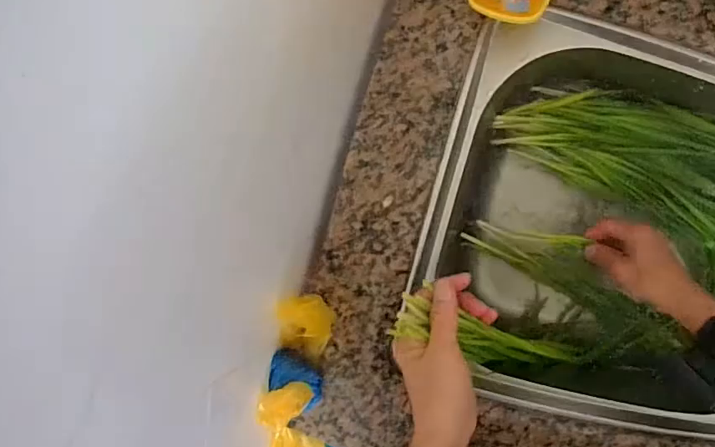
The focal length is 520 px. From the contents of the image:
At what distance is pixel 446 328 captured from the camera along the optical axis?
14.65 inches

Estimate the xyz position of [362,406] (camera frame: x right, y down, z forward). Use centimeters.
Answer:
(-0.2, 17.2, 46.6)

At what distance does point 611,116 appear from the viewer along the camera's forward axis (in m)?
0.496

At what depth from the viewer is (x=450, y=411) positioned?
1.143 ft

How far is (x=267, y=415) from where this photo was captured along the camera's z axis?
44.9cm

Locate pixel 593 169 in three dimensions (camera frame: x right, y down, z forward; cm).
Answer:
(25.5, -5.7, 51.8)

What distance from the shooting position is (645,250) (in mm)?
416

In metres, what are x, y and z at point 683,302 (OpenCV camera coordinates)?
(0.268, 0.075, 0.369)

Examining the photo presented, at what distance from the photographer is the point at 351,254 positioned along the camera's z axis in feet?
1.488

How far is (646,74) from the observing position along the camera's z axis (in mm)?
477

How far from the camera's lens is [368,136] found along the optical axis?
442 millimetres

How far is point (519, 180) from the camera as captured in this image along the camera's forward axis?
1.792 feet
